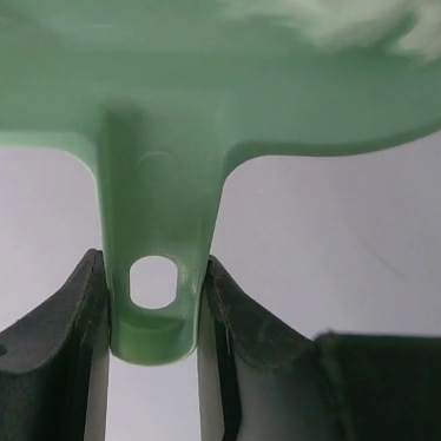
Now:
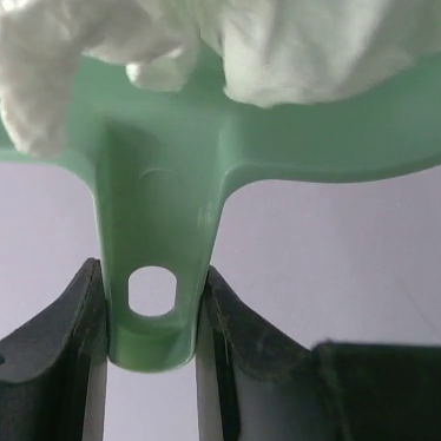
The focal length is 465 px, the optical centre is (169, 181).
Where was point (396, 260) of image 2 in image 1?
[352, 225]
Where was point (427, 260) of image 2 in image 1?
[381, 219]
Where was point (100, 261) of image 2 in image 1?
on the gripper
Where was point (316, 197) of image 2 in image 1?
[264, 181]
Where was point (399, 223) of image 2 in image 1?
[348, 189]
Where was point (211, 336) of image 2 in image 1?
on the gripper
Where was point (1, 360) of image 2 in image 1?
on the gripper
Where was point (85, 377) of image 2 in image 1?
on the gripper
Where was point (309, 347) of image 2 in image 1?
on the gripper
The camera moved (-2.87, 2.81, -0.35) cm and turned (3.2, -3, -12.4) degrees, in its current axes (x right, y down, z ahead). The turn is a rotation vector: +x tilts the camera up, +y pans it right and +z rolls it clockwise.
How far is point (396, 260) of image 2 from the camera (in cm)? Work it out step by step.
Same point in image 1: (352, 225)
Lens distortion: small
With the camera's turn undone = (352, 225) rotated by (-3.2, 3, 12.4) degrees = (365, 295)
Parallax in y = 295 − 260 = 35 px
Pixels from centre = 295 − 181 = 114 px
Depth = (focal length × move down − pixels from centre × move ahead) / parallax = (465 × 2.81 − 114 × (-0.35)) / 35 = (1306.65 − (-39.9)) / 35 = 1346.55 / 35 = 38.5 cm
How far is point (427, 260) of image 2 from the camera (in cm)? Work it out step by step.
Same point in image 1: (381, 219)
Lens distortion: small
With the camera's turn undone = (381, 219) rotated by (-3.2, 3, 12.4) degrees = (396, 295)
Parallax in y = 295 − 260 = 35 px
Pixels from centre = 295 − 181 = 114 px
Depth = (focal length × move down − pixels from centre × move ahead) / parallax = (465 × 2.81 − 114 × (-0.35)) / 35 = (1306.65 − (-39.9)) / 35 = 1346.55 / 35 = 38.5 cm
